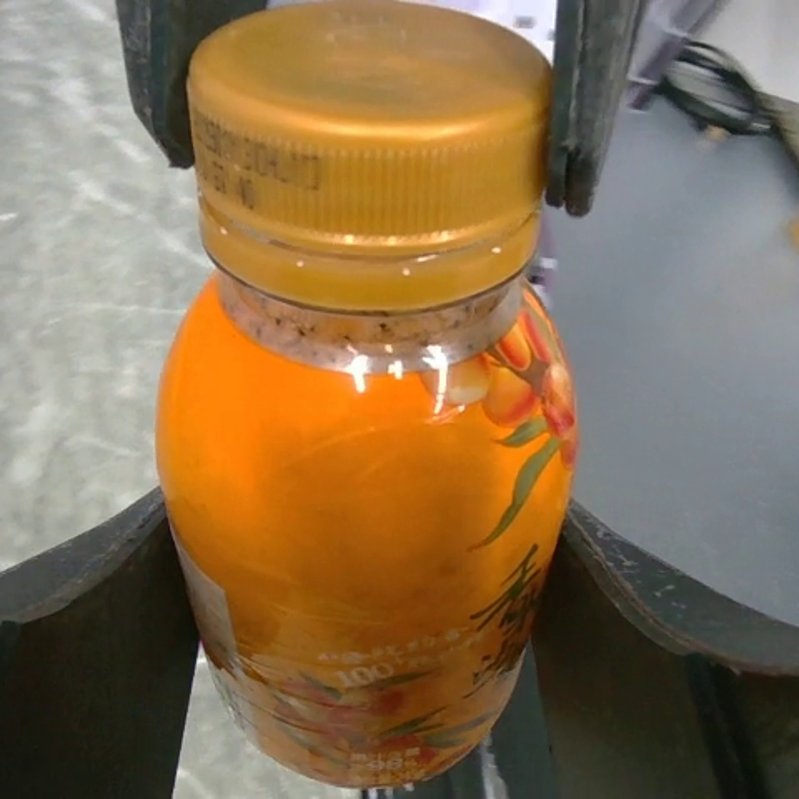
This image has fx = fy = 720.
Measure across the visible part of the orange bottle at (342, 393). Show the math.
Actual span: about 5.4 cm
Edge pixels: (160, 393), (571, 393)
Apparent span = 571 - 160 = 411 px
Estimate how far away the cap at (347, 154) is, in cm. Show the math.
Actual span: about 3.5 cm
Edge pixels: (195, 154), (545, 154)
Apparent span = 545 - 195 = 350 px
Distance from the camera = focal length * actual span / apparent span = 720 * 3.5 / 350 = 7.2 cm
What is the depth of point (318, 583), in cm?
8.9
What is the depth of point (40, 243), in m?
0.43
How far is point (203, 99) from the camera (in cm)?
6.8
